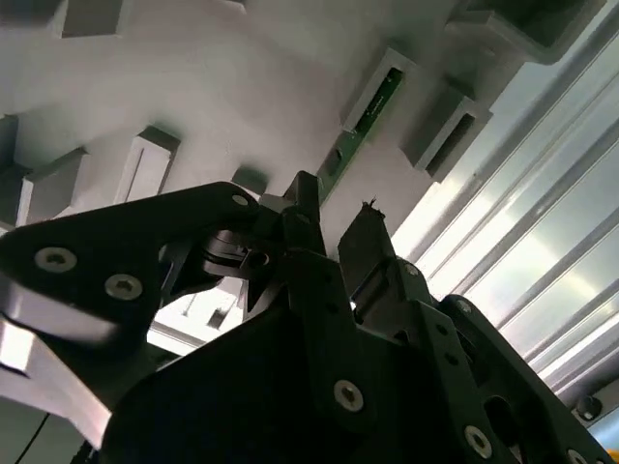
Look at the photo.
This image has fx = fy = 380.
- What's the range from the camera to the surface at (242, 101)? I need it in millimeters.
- approximately 175 mm
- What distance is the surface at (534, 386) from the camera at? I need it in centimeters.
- approximately 9.3 cm
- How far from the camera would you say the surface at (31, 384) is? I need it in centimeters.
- approximately 6.7 cm
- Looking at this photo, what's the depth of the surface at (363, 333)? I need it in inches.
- approximately 3.5 in
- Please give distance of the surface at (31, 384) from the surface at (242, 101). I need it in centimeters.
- approximately 13.9 cm
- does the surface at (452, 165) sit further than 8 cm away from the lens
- yes
